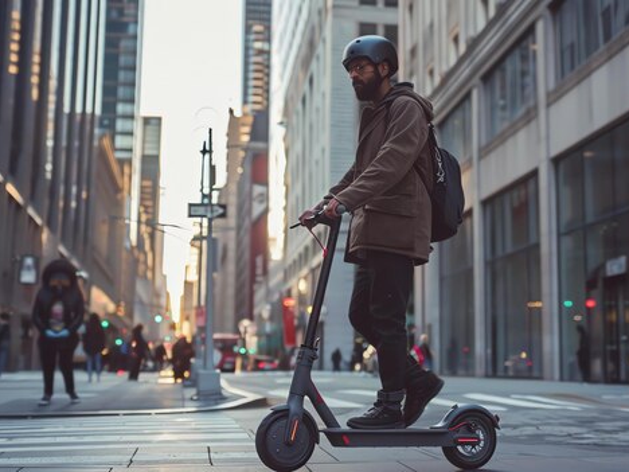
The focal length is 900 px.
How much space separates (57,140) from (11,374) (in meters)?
24.7

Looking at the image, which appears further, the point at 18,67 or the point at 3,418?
the point at 18,67

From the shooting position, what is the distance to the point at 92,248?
79786 millimetres

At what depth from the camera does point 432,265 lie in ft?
131

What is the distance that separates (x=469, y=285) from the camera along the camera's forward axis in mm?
34835

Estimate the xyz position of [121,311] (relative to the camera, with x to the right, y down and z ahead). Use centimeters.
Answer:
(-1340, 524, 6358)

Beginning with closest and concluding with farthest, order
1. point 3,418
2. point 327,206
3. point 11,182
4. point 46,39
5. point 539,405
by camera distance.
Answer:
point 327,206
point 3,418
point 539,405
point 11,182
point 46,39

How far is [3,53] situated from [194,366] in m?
21.2

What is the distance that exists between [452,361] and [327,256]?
107 feet

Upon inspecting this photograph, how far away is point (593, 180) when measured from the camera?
77.5ft

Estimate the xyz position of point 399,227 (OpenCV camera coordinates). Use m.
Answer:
(0.46, -0.04, 4.89)

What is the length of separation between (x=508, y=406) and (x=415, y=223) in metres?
8.34

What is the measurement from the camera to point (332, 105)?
59.8 metres

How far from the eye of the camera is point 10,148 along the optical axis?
40.5 meters

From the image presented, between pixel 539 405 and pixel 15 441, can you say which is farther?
pixel 539 405

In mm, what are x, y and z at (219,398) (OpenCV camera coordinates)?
(-1523, 2619, 14642)

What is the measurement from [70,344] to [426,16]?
32.2 metres

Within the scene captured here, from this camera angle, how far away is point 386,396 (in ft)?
15.9

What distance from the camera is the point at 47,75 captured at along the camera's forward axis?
49733 millimetres

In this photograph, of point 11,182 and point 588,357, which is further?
point 11,182

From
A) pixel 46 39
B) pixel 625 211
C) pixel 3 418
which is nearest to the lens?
pixel 3 418

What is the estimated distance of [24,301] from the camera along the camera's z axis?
47.6m

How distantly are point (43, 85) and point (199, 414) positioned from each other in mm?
41481
